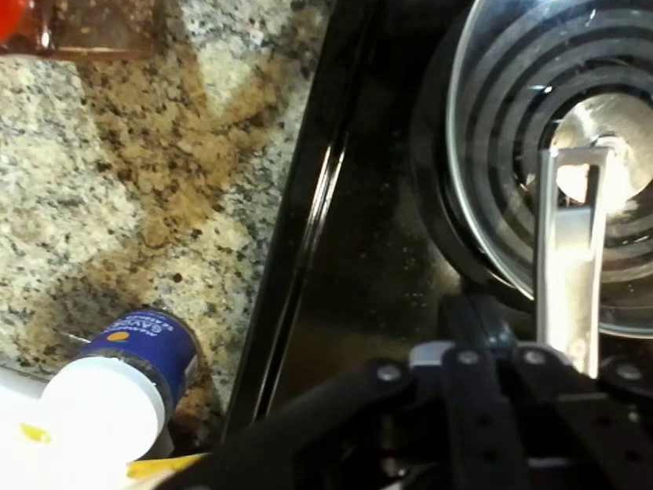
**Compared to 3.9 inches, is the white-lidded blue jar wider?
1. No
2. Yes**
1

